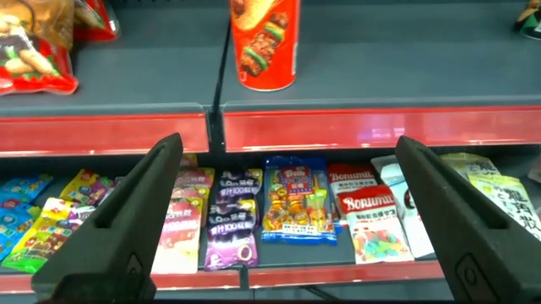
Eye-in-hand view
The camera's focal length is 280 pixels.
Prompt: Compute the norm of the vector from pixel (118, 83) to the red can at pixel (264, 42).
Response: 17.3 cm

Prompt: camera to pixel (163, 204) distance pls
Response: 10.7 cm

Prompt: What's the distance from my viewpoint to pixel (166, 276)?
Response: 56.6 cm

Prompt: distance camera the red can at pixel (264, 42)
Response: 25.7 cm

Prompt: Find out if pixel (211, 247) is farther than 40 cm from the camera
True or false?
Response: True

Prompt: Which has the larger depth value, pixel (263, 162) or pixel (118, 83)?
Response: Pixel (263, 162)

